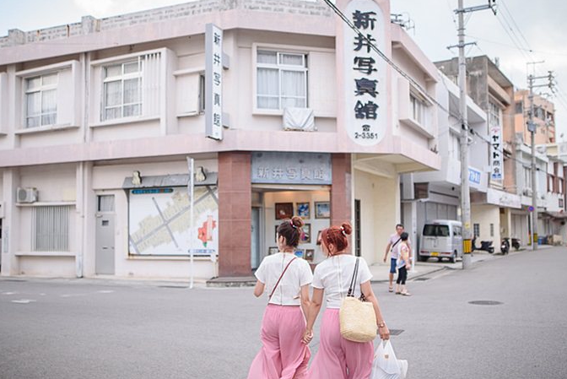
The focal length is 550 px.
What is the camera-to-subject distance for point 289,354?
15.5 ft

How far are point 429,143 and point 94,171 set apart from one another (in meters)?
14.8

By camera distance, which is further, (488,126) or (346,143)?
(488,126)

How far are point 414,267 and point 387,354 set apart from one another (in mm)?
20413

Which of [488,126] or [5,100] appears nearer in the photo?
[5,100]

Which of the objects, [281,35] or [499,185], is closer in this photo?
[281,35]

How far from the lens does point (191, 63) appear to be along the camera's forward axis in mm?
19142

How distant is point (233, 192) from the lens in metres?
18.0

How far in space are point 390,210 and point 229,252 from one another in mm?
9335

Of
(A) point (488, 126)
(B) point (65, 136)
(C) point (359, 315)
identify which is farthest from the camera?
(A) point (488, 126)

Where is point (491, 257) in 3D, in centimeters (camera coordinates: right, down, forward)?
(1287, 423, 3392)

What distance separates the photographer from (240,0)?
1876 centimetres

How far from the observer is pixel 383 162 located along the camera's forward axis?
2273cm

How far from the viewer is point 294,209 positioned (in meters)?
21.0

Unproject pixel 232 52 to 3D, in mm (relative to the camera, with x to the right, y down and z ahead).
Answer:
(-1716, -4605, 18539)

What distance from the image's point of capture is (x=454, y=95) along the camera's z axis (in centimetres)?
2896

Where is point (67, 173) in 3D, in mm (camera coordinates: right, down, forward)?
(-8290, -617, 21101)

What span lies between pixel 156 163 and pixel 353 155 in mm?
7017

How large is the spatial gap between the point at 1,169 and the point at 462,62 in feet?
65.3

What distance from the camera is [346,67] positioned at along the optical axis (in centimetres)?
1862

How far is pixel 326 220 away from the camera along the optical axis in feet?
67.1

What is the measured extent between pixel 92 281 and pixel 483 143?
27.6 m

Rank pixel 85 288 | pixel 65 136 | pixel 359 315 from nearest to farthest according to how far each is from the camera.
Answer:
pixel 359 315 → pixel 85 288 → pixel 65 136
